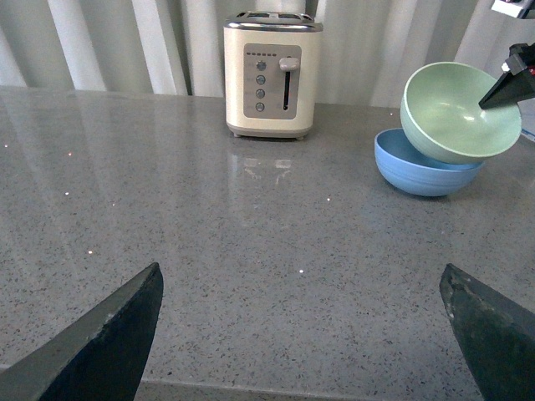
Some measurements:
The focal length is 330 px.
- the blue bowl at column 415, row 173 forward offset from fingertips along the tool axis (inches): 11
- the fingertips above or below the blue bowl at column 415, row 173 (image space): below
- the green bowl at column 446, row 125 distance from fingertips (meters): 0.44
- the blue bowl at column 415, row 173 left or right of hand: right
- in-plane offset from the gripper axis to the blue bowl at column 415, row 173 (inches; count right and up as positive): 6, -4
